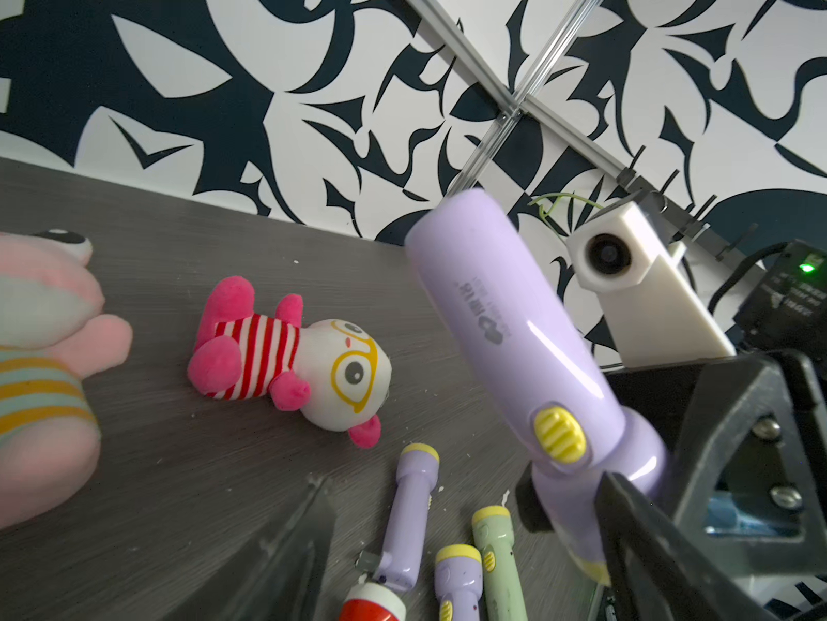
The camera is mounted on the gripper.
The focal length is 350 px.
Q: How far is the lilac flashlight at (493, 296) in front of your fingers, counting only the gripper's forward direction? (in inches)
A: 1.1
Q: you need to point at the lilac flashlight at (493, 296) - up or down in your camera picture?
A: up
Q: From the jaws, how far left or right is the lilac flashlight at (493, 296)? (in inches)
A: 0.4 right
